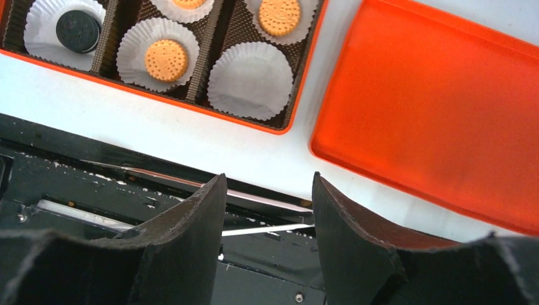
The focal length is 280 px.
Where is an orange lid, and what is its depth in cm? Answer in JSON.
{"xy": [427, 124], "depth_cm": 32.4}
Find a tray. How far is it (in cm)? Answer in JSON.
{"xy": [225, 28], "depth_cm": 30.2}
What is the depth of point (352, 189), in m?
0.329
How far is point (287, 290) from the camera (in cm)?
33.0
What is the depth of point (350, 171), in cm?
32.7
